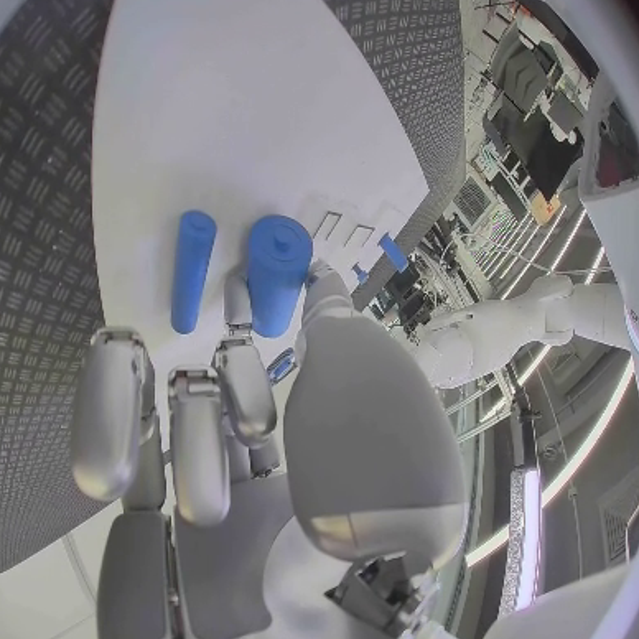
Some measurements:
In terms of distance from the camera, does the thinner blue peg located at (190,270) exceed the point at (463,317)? No.
